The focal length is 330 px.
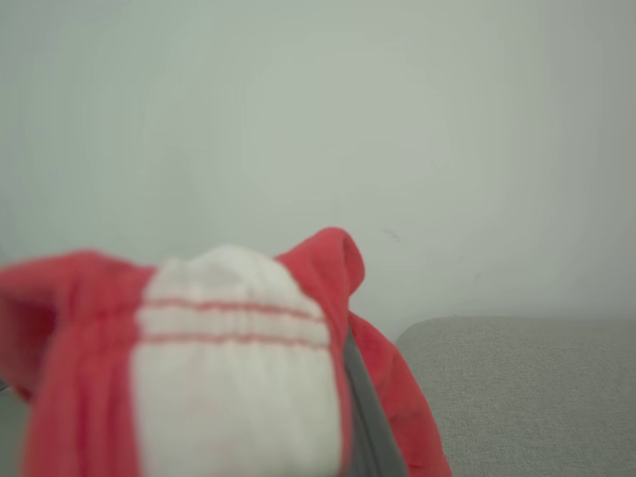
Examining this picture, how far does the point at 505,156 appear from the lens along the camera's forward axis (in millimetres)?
540

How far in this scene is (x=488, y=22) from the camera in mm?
485

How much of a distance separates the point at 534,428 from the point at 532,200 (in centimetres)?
38.9

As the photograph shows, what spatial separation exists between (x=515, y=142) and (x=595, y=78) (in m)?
0.13

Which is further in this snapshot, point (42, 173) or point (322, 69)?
point (42, 173)

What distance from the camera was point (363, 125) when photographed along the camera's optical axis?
1.856ft

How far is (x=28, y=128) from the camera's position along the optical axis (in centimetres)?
68.0

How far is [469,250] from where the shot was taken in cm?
60.5

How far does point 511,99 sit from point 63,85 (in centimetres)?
81.6

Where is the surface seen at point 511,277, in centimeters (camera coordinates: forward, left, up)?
(60.7, -36.5, -7.3)

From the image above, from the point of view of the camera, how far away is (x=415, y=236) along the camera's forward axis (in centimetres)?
61.3

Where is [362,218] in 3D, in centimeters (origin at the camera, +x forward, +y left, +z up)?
(62.0, -8.4, 3.8)

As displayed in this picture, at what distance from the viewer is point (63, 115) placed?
656mm

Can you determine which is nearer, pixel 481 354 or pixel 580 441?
pixel 580 441

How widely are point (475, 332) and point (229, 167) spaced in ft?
1.68

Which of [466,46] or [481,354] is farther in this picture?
[466,46]

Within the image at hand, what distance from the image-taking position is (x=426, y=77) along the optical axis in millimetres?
525

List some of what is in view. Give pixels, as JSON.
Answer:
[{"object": "cloth", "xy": [234, 370]}]
